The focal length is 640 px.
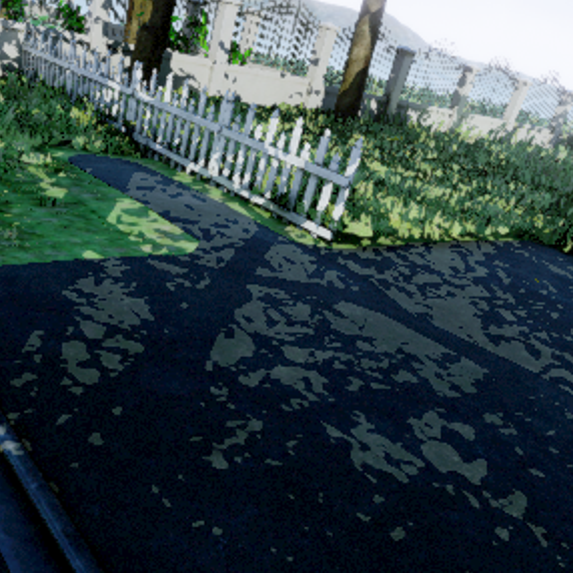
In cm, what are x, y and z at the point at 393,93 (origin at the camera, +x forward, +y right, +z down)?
(2119, 298, -551)

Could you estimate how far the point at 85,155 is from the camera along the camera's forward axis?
9.18 meters

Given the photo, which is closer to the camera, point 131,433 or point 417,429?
point 131,433

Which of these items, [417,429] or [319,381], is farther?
[319,381]

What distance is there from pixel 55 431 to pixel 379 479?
1.73m

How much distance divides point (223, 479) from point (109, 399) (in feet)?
2.87

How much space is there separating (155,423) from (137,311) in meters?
1.41

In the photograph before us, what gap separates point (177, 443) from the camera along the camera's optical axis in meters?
3.26

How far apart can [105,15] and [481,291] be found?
1115 centimetres

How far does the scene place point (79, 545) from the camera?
2393mm

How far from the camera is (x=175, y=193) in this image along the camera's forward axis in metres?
8.15

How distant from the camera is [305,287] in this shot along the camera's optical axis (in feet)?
19.5

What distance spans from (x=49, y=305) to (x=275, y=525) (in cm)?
246

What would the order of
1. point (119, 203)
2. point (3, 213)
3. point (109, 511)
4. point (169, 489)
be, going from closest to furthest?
point (109, 511) → point (169, 489) → point (3, 213) → point (119, 203)

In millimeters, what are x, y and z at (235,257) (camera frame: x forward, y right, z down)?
(6258, -519, -242)

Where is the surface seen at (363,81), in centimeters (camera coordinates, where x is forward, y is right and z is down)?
(1725, 170, -480)

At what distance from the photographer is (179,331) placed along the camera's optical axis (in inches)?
176

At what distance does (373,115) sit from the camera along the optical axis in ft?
69.6

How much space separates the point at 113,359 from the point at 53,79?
10.3 meters

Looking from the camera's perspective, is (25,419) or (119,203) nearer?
(25,419)

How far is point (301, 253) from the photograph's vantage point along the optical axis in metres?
6.96

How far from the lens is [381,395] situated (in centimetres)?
431

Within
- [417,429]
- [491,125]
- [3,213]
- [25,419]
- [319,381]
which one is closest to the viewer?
[25,419]
